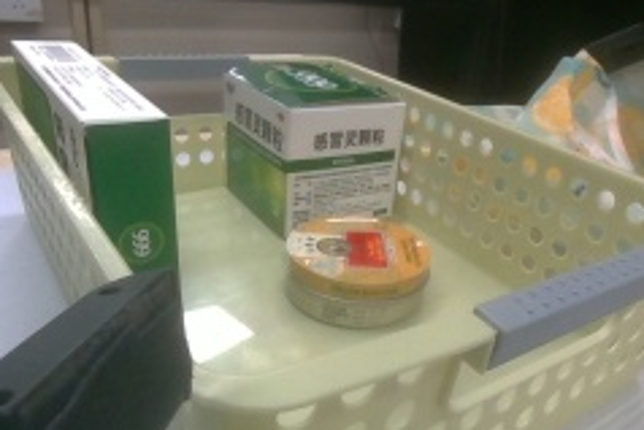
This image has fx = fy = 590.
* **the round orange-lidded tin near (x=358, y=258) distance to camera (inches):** 11
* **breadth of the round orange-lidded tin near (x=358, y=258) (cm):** 6
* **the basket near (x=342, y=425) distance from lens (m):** 0.13
